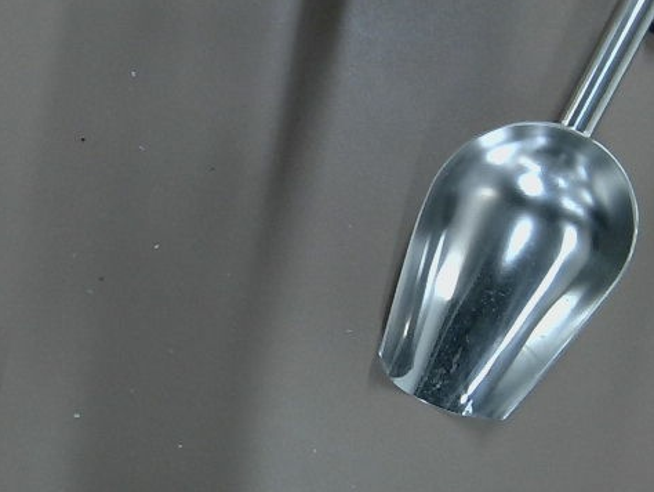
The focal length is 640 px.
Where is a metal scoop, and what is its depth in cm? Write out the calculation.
Pixel: (513, 284)
Edges: (495, 129), (635, 240)
Size in the image = √((635 - 495)² + (240 - 129)²) = 179 px
True size ≈ 8.1 cm
Depth = focal length · true size / size in the image = 640 · 8.1 / 179 = 29.0 cm
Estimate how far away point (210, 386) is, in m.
0.333
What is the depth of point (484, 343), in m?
0.306
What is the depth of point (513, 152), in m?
0.294
